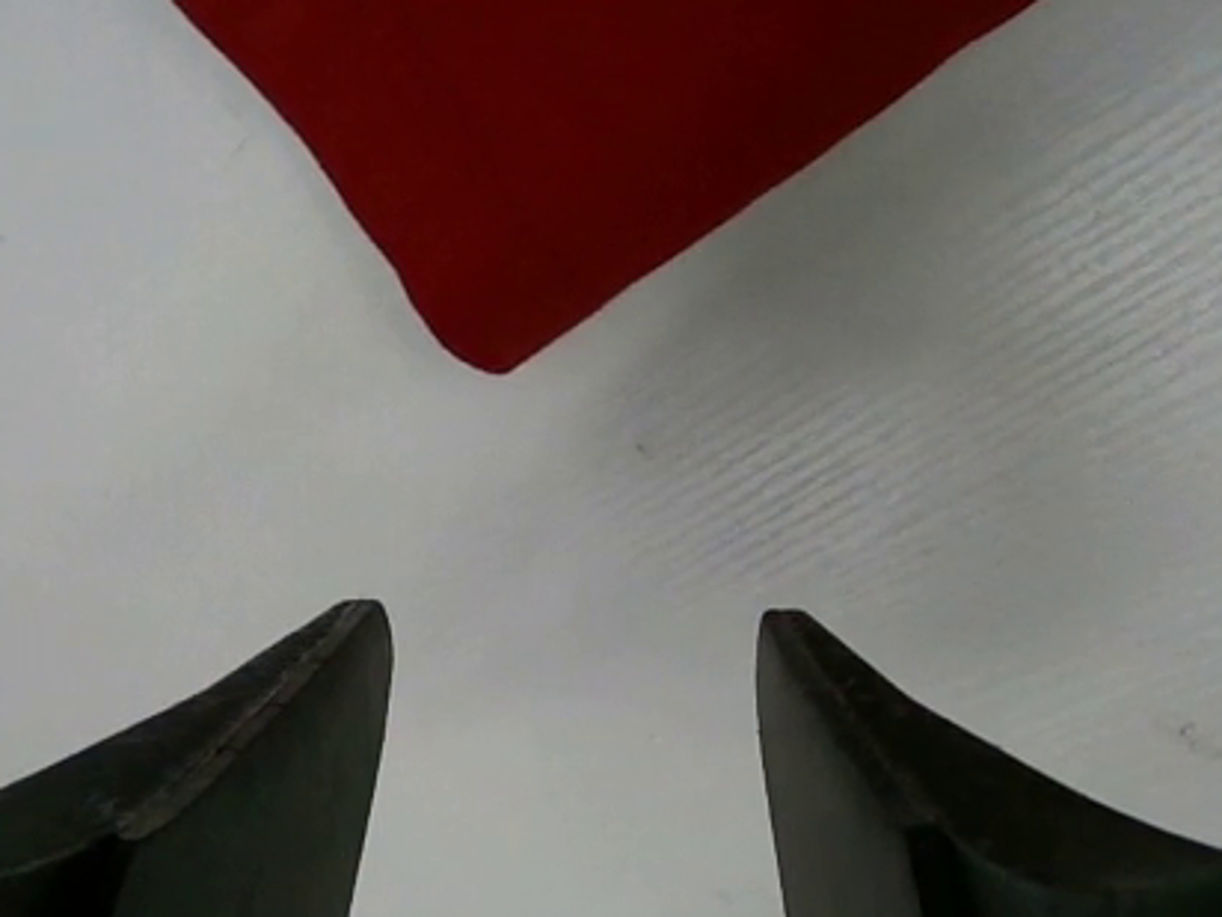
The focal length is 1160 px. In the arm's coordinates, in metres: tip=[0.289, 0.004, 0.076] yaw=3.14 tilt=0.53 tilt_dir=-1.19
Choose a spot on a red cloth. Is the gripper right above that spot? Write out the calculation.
Red cloth: at (556, 7)
Where the gripper would land: (661, 462)
Gap right in the picture ≈ -0.015 m
Gap up in the picture ≈ 0.075 m
Picture right, in the arm's axes = (cos(yaw), sin(yaw)) = (cos(3.14), sin(3.14)) = (-1.000, 0.002)
Picture up, in the arm's axes = (-sin(yaw), cos(yaw)) = (-0.002, -1.000)
Move = gap right × picture right + gap up × picture up = -0.015 × (-1.000, 0.002) + 0.075 × (-0.002, -1.000) = (0.015, -0.075) m
Target = tip + move = (0.289, 0.004) + (0.015, -0.075) = (0.304, -0.071) m
Length of the move = √(0.015² + (-0.075)²) = 0.076 m
Lined up (within 0.02 m)? 0.076 ≥ 0.02, so no
